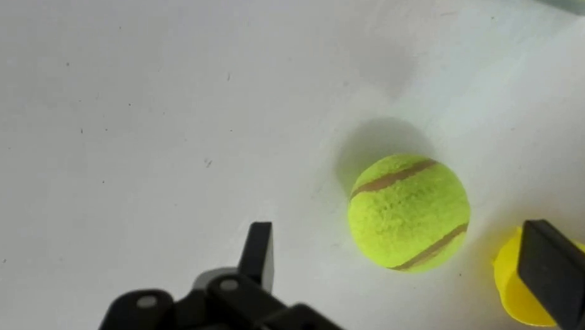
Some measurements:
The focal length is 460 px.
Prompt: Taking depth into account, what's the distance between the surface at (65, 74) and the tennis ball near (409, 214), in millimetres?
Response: Estimated: 191 mm.

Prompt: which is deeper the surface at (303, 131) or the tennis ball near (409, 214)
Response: The surface at (303, 131), it's more distant.

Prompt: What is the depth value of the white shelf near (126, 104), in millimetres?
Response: Close to 254 mm.

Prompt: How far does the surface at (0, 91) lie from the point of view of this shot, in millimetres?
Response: That's 251 mm.

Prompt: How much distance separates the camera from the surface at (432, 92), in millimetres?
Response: That's 254 mm.

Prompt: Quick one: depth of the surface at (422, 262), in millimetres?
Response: Close to 233 mm.

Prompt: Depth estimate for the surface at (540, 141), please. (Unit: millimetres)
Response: Roughly 265 mm.

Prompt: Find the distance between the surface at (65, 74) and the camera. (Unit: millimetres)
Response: Roughly 248 mm from the viewpoint.

